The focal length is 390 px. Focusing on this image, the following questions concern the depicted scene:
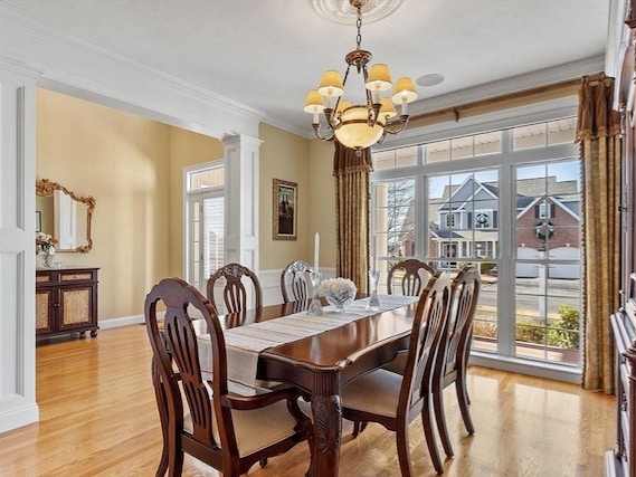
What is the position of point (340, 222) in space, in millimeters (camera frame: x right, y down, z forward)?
(260, -185, 4643)

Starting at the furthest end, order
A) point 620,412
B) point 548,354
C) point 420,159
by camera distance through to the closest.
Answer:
1. point 420,159
2. point 548,354
3. point 620,412

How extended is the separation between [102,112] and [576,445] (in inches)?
247

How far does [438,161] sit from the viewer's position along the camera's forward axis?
4.25 meters

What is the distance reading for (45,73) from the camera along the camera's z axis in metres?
2.66

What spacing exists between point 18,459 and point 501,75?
4.49m

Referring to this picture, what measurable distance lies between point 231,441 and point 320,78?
3.08m

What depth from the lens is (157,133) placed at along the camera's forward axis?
20.3 ft

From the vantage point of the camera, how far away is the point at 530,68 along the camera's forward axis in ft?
11.3

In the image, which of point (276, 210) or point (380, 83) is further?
point (276, 210)

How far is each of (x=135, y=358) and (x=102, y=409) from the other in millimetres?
1329

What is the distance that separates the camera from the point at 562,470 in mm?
2136

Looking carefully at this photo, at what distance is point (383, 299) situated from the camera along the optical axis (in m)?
3.06

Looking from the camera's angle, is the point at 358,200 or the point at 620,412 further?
the point at 358,200

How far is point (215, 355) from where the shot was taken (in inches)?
54.4

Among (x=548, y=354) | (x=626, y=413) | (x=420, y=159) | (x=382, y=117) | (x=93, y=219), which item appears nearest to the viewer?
(x=626, y=413)

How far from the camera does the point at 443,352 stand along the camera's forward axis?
217cm

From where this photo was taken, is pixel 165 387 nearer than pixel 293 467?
Yes

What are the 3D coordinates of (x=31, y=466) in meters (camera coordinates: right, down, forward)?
(-1.54, 1.22, 2.05)

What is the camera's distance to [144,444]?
2.33 meters

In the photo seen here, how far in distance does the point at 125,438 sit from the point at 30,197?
1.71 meters

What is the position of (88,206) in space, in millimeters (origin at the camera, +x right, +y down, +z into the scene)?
(-3166, -449, 5310)

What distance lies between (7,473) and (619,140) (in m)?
4.51
